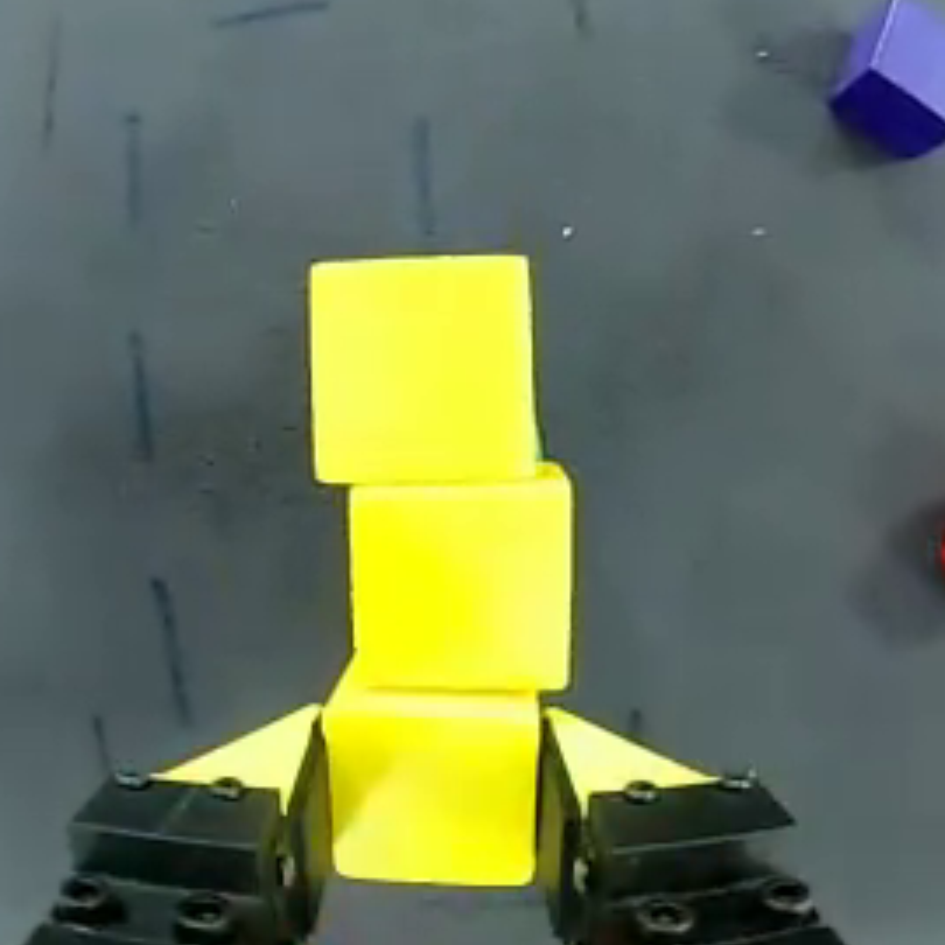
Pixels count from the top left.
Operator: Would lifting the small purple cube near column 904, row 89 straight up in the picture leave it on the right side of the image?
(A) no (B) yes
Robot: (B)
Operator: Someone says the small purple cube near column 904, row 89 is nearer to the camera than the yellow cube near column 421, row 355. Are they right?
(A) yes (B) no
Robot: (B)
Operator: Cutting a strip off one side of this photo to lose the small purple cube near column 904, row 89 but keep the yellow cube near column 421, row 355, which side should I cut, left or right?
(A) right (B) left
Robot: (A)
